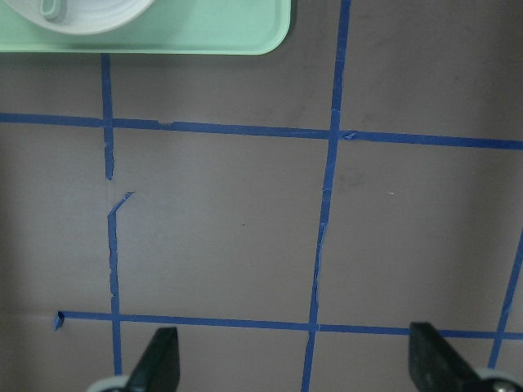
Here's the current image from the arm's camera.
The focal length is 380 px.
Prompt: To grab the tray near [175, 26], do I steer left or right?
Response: Left.

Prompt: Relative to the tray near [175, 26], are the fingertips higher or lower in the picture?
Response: Lower.

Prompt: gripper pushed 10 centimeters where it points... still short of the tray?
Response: Yes.

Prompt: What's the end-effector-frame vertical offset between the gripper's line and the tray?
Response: Up by 20.4 centimeters.

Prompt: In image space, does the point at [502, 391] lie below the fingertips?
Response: Yes.

